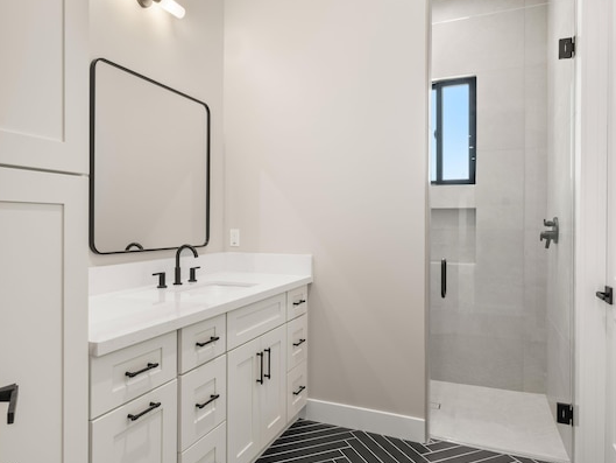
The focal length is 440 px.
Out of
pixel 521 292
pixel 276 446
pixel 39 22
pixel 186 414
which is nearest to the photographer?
pixel 39 22

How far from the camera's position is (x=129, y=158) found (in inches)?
81.9

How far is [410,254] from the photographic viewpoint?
7.75 ft

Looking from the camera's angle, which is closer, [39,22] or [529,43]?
[39,22]

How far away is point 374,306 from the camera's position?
2.43m

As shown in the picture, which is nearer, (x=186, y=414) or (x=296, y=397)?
(x=186, y=414)

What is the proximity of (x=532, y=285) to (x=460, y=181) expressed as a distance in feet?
2.49

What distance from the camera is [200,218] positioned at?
8.40 feet

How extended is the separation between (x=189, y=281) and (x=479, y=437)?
5.72 ft

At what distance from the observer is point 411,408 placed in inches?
93.0

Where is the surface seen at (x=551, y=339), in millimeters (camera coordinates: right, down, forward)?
(1385, 615, 2552)

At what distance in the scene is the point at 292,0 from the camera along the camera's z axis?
258cm

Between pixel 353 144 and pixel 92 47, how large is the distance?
4.46ft

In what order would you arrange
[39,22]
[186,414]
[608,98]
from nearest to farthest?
[39,22]
[186,414]
[608,98]

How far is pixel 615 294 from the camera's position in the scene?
1804 mm

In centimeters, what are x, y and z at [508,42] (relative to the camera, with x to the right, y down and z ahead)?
(118, -112, 259)

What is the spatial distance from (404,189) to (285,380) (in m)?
1.17

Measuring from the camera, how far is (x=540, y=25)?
8.25 feet

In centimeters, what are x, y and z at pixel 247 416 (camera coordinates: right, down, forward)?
(-26, 80, 192)

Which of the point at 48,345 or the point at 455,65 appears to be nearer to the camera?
the point at 48,345

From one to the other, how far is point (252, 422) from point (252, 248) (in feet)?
3.42

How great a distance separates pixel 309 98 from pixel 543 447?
2223 mm

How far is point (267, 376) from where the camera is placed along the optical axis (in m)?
2.07
